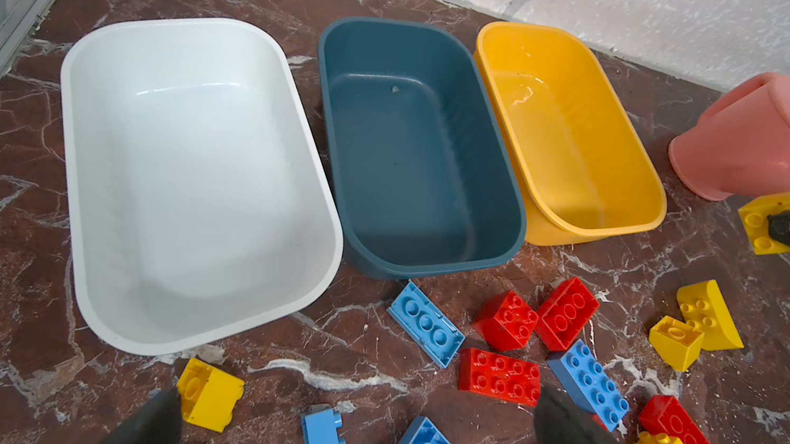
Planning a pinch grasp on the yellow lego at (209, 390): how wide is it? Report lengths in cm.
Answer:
4.3 centimetres
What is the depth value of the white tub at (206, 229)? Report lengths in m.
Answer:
0.297 metres
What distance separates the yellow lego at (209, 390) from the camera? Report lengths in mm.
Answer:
232 millimetres
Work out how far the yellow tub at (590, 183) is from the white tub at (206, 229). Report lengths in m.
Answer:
0.424 metres
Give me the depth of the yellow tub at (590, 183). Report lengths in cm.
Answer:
42.1 centimetres
